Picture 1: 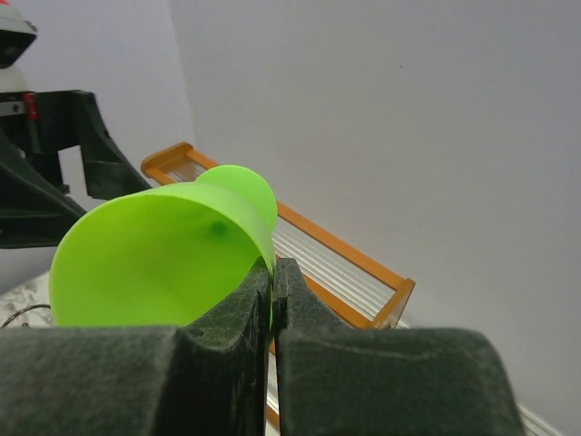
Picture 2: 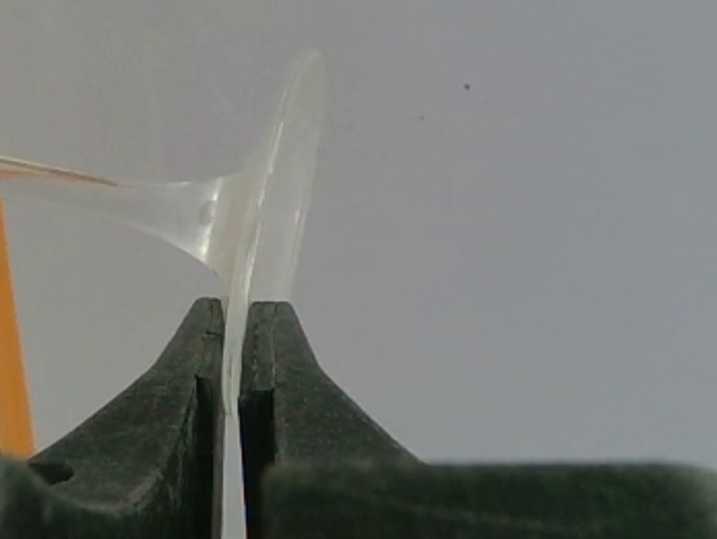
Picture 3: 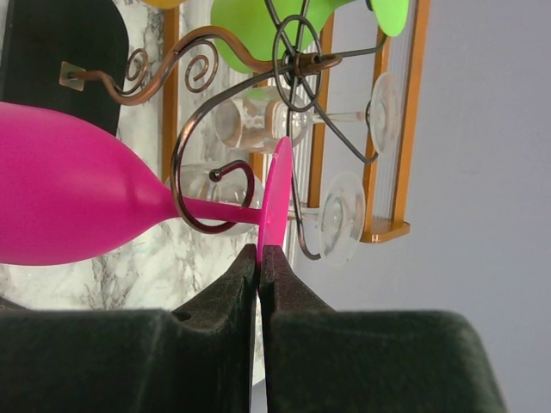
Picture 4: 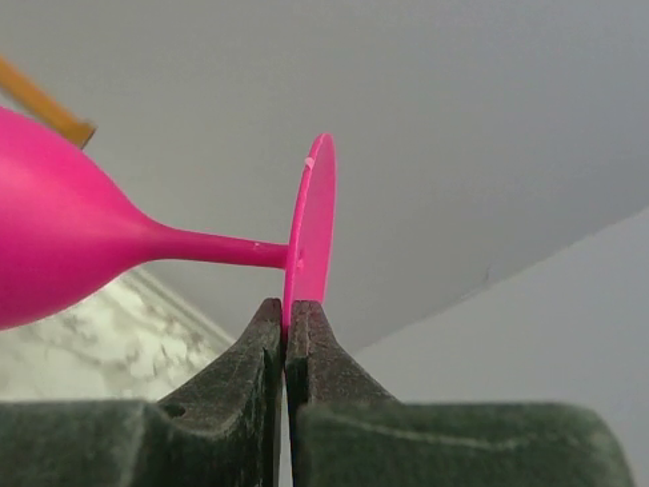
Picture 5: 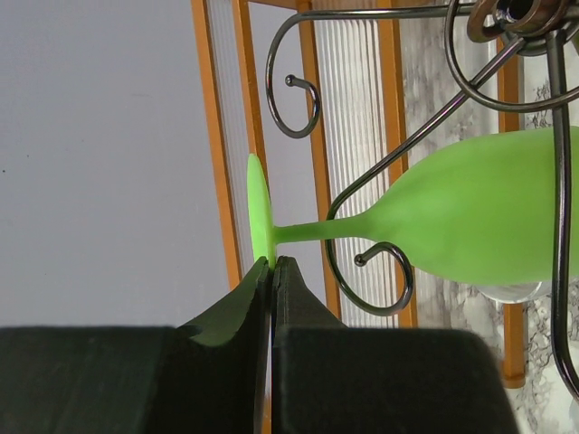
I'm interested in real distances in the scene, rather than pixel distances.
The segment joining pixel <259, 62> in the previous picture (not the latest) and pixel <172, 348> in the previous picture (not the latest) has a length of 0.42 m.
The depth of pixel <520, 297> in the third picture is 0.49 m.
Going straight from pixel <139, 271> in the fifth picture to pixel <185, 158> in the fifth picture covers 0.18 m.
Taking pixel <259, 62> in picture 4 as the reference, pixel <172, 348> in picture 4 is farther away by 0.20 m.
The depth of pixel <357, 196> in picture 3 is 0.25 m.
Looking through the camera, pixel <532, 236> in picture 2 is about 0.48 m away.
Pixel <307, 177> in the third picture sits 0.54 m from the camera.
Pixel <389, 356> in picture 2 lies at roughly 0.51 m from the camera.
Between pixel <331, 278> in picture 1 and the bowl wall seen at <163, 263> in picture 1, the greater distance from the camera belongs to pixel <331, 278> in picture 1.
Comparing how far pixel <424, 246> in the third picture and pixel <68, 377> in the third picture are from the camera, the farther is pixel <424, 246> in the third picture.
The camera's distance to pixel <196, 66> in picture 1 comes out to 0.85 m.
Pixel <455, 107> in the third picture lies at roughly 0.54 m from the camera.
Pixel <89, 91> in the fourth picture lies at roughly 0.62 m from the camera.
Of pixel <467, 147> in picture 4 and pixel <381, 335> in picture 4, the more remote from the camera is pixel <381, 335> in picture 4.
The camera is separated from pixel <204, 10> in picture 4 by 0.53 m.
